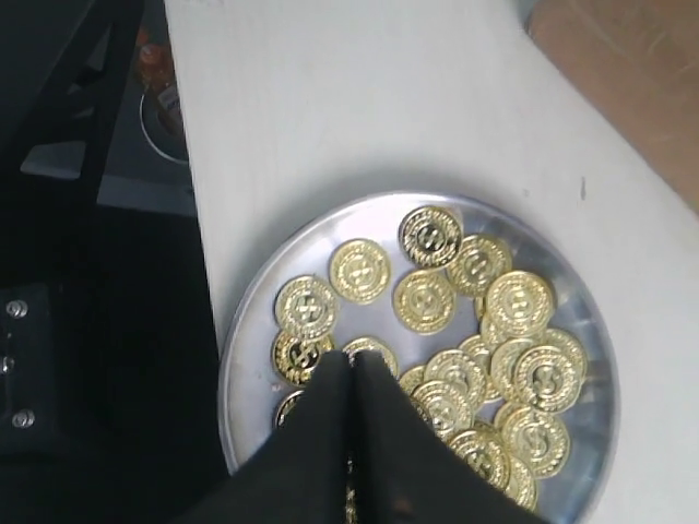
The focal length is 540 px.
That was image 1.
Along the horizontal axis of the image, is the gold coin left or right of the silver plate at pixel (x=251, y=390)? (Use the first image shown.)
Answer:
Right.
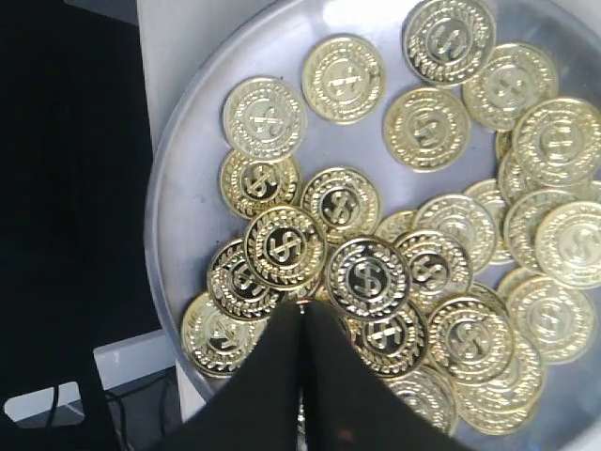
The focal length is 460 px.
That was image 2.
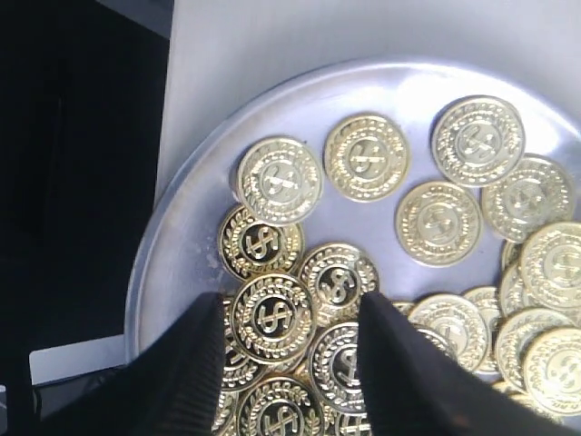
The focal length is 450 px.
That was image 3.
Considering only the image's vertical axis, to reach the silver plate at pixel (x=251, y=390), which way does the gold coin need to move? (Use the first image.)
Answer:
Down.
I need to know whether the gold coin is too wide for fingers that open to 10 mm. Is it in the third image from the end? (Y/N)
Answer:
Y.
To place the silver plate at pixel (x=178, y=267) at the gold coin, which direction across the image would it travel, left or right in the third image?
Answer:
Right.
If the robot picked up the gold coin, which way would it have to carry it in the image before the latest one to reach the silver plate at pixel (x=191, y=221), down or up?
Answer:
Down.
